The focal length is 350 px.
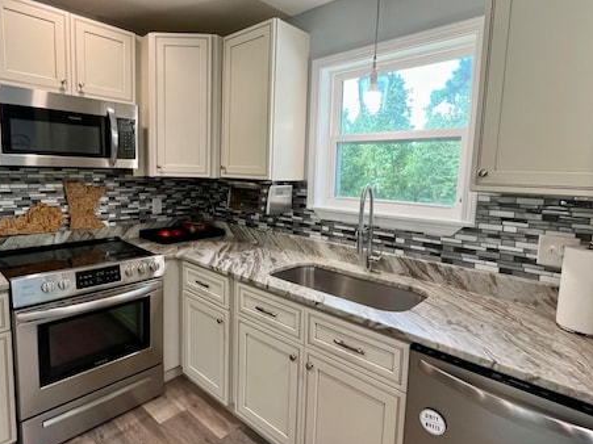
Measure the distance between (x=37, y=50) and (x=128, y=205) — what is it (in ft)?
3.68

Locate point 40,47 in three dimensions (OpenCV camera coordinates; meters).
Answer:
(-1.37, -0.93, 1.70)

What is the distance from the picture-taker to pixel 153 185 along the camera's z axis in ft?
8.58

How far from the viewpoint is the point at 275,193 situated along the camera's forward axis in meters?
2.20

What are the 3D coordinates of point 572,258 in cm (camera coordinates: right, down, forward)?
(90, 11, 127)

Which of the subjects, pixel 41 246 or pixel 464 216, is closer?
pixel 464 216

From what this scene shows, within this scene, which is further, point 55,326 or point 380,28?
point 380,28

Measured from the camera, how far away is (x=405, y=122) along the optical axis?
1980mm

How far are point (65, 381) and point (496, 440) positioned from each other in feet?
6.00

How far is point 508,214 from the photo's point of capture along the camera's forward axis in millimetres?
1602

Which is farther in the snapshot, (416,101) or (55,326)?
(416,101)

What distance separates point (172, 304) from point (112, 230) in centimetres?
75

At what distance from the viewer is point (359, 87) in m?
2.15

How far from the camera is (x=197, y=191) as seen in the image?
114 inches

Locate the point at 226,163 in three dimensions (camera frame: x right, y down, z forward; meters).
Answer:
(-0.48, -0.40, 2.30)

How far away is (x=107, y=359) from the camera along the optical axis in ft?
6.04

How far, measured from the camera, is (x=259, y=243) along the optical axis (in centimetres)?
255

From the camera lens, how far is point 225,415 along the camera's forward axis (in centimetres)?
204

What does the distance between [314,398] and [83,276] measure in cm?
124

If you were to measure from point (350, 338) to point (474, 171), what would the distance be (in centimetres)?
78

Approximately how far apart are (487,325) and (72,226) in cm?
234
